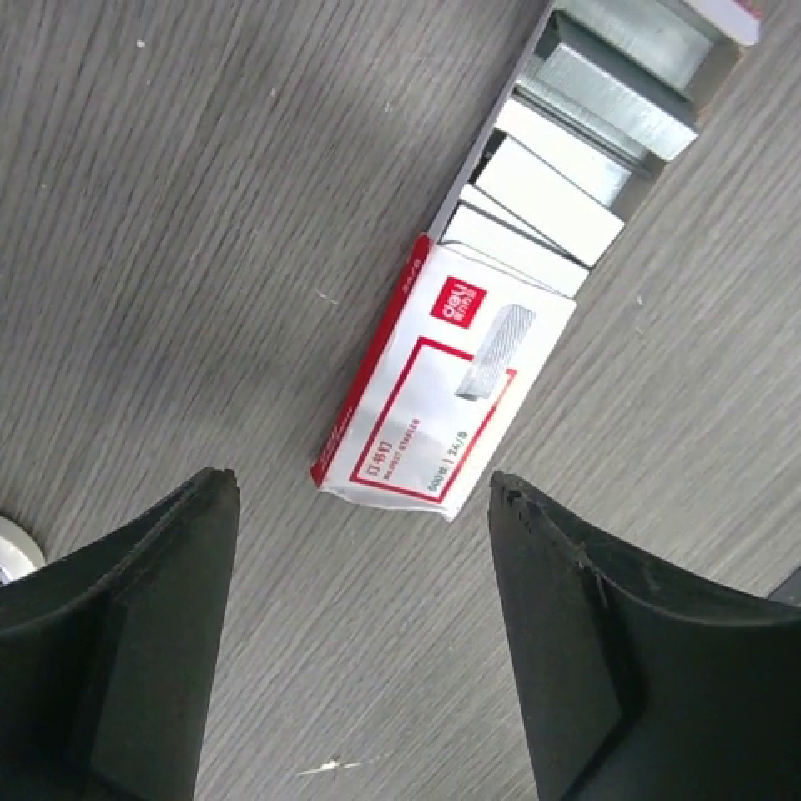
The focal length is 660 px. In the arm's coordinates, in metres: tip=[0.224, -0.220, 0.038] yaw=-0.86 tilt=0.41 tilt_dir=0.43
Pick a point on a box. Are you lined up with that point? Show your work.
Box: pixel (468, 332)
Where the gripper would land: (354, 451)
Error right in the picture ≈ 0.026 m
Error up in the picture ≈ 0.030 m
Picture right, in the arm's axes = (cos(yaw), sin(yaw)) = (cos(-0.86), sin(-0.86)) = (0.652, -0.758)
Picture up, in the arm's axes = (-sin(yaw), cos(yaw)) = (0.758, 0.652)
Move = error right * picture right + error up * picture up = 0.026 * (0.652, -0.758) + 0.030 * (0.758, 0.652) = (0.040, 0.000) m
New position = tip + move = (0.224, -0.220) + (0.040, 0.000) = (0.264, -0.220) m
Length of the move = sqrt(0.040^2 + 0.000^2) = 0.040 m
Lined up (within 0.02 m)? 0.040 >= 0.02, so no
